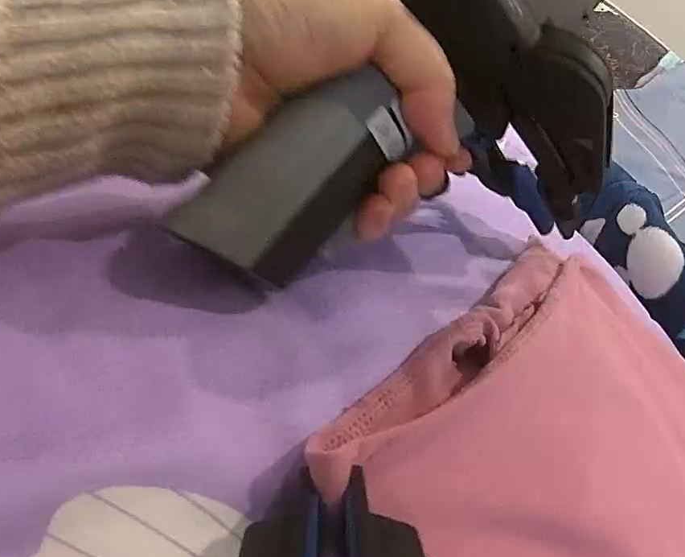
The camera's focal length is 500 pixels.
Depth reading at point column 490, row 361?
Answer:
~16.9 cm.
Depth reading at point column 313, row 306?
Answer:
~15.8 cm.
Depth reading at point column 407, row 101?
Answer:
~14.2 cm.
